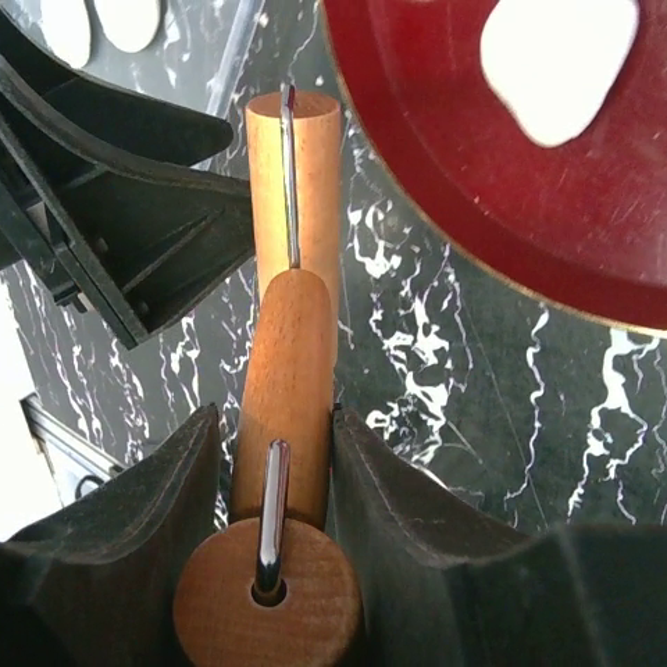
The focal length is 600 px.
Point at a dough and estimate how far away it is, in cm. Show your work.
Location: (553, 45)
Endpoints: (484, 73), (619, 73)
Size in the image = 619 − 484 = 135 px
Actual size ≈ 4.9 cm
Distance from the camera = focal length × actual size / size in the image = 600 × 4.9 / 135 = 21.8 cm
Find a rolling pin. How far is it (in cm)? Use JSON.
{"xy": [267, 607], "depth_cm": 9.1}
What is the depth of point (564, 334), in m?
0.281
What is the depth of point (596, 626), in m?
0.034
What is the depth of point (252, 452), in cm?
12.8
